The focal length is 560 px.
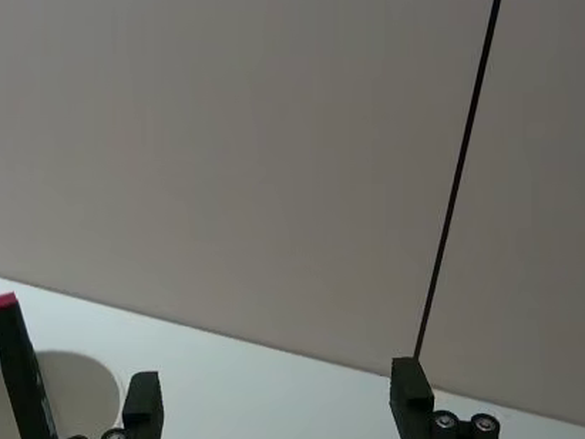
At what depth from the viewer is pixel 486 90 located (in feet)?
1.16

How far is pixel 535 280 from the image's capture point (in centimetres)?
40.0

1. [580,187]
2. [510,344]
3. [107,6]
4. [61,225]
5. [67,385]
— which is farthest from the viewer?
[61,225]

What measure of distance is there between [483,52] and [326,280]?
20.2 centimetres

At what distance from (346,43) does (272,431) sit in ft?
0.91

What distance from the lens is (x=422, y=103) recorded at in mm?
367

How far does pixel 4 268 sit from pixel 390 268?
376mm

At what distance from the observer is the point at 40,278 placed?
0.53 metres

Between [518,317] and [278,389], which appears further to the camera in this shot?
[278,389]

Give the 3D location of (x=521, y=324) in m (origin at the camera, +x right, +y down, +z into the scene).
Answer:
(0.167, 0.077, 0.419)

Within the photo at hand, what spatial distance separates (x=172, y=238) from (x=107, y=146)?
9.3 centimetres

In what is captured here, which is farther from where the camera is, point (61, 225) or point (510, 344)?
point (61, 225)

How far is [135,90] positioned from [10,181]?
0.17 metres

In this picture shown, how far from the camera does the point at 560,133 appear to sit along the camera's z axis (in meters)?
0.35

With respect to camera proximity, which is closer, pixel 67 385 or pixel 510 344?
pixel 67 385

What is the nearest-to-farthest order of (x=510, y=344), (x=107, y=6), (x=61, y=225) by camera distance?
(x=107, y=6), (x=510, y=344), (x=61, y=225)

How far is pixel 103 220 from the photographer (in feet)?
1.58

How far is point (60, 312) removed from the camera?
507mm

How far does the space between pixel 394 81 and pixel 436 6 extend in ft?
0.17

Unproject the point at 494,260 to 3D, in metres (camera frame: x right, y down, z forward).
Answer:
(0.142, 0.029, 0.401)

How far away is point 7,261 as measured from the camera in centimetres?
53.4

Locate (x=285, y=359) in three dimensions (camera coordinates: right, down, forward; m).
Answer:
(-0.006, 0.120, 0.481)

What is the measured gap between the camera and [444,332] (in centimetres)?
44.0
